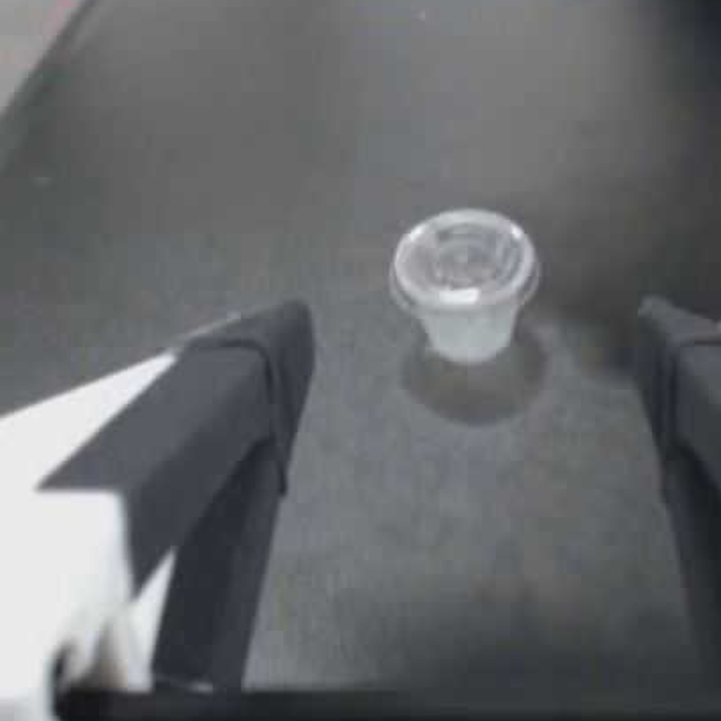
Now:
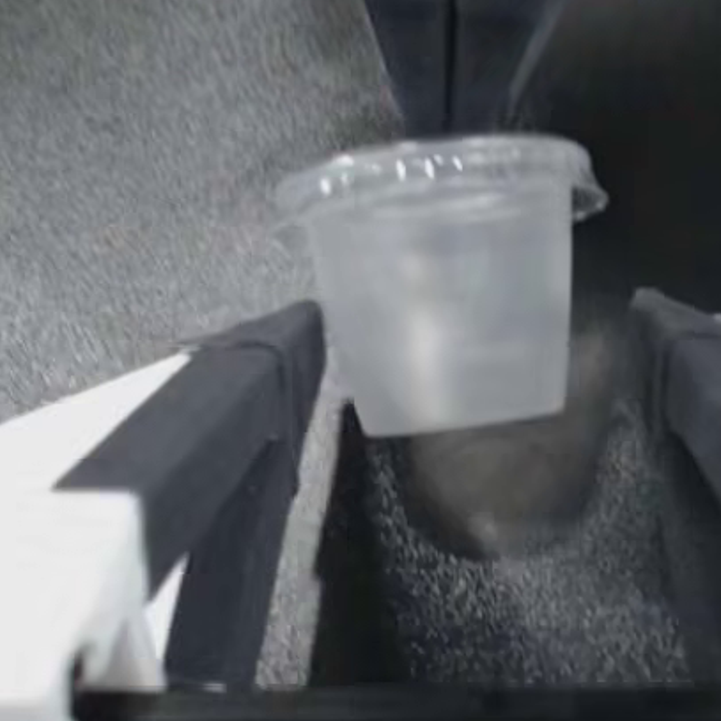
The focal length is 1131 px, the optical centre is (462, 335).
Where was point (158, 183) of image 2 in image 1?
[305, 272]
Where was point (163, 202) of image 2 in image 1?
[307, 280]
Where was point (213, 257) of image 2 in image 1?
[330, 302]
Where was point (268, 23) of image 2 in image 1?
[366, 217]
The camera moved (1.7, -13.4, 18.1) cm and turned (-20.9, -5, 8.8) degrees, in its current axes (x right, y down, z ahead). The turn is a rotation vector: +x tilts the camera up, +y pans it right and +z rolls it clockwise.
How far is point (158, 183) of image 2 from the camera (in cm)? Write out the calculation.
In image 1: (305, 272)
Lens distortion: small
Without the rotation = (305, 272) rotated by (20.9, 5, -8.8) degrees = (354, -146)
Shift in y = -146 - 183 = -329 px
Pixels from centre = -146 - 335 = -481 px
Depth = (focal length * move down - pixels from centre * move ahead) / shift = (1131 * (-13.4) - (-481) * 18.1) / (-329) = (-15155.4 - (-8706.1)) / (-329) = -6449.3 / (-329) = 19.6 cm
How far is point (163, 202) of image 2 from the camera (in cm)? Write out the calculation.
In image 1: (307, 280)
Lens distortion: small
Without the rotation = (307, 280) rotated by (20.9, 5, -8.8) degrees = (358, -137)
Shift in y = -137 - 202 = -339 px
Pixels from centre = -137 - 335 = -472 px
Depth = (focal length * move down - pixels from centre * move ahead) / shift = (1131 * (-13.4) - (-472) * 18.1) / (-339) = (-15155.4 - (-8543.2)) / (-339) = -6612.2 / (-339) = 19.5 cm
